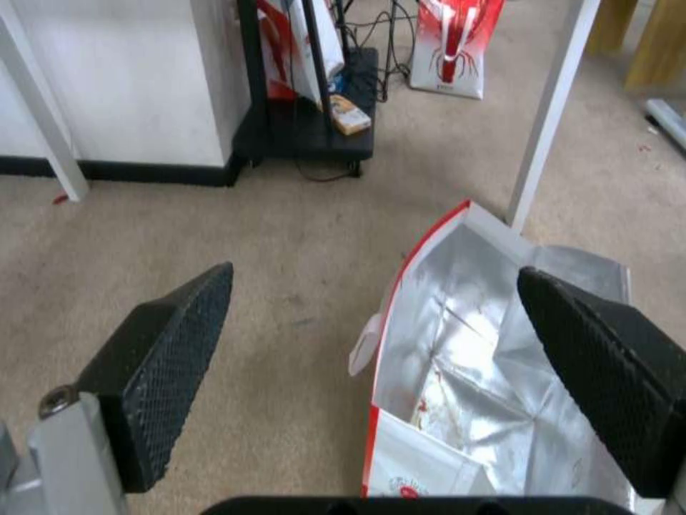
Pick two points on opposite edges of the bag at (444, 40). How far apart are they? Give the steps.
Real span ≈ 25.2 cm
Endpoints: (417, 36), (485, 48)
Span in the image = √((485 - 417)² + (48 - 36)²) = 69 px
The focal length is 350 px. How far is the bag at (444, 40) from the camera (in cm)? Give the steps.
Depth = focal length × real span / span in the image = 350 × 25.2 / 69 = 127.8 cm
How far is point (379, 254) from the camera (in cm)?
85.4
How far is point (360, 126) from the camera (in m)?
1.043
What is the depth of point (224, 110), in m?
0.973
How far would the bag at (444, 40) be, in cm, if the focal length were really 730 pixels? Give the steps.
Depth = focal length × real span / span in the image = 730 × 25.2 / 69 = 266.6 cm
